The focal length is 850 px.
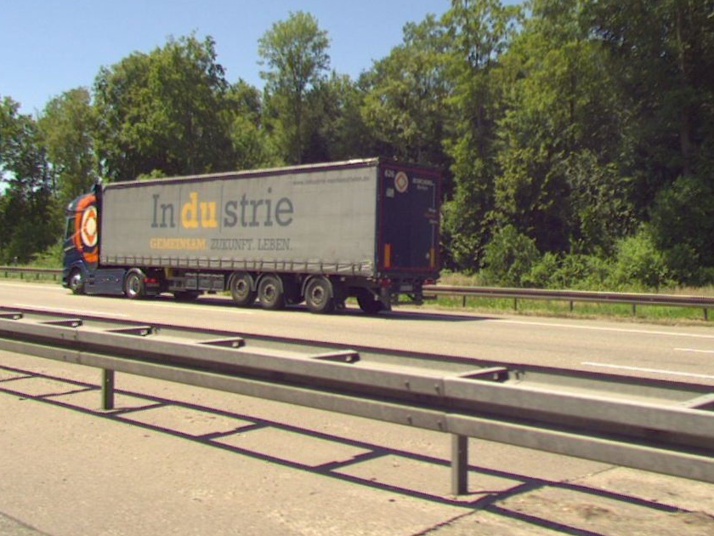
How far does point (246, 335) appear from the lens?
15.8 meters

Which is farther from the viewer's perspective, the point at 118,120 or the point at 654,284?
the point at 118,120

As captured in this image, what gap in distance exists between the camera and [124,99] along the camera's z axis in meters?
78.2

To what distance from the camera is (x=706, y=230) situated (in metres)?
43.0

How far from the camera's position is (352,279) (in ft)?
73.7

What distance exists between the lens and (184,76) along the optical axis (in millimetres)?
64919

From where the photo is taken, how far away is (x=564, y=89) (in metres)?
58.2

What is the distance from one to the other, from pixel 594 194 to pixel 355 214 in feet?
118

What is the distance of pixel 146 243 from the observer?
2870 centimetres

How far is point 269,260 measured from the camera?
2430 centimetres

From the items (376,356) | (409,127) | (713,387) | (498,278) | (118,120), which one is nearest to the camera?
(713,387)

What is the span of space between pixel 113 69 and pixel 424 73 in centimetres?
3390

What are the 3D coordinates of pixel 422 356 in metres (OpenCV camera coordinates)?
(0.99, 1.29, 12.73)

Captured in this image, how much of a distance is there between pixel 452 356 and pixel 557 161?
3936cm

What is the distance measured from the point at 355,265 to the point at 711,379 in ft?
40.8

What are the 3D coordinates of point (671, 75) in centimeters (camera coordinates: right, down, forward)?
(1819, -1078, 4770)

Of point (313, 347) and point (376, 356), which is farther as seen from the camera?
point (313, 347)

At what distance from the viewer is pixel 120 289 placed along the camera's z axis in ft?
98.7

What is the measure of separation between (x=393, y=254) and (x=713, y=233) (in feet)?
96.4

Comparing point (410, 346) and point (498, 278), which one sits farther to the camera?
point (498, 278)

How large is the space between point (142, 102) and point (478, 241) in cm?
5103

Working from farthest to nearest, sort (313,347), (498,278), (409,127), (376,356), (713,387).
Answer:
(409,127), (498,278), (313,347), (376,356), (713,387)

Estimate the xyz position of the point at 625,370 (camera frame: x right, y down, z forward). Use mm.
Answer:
(3662, 1353, 11450)
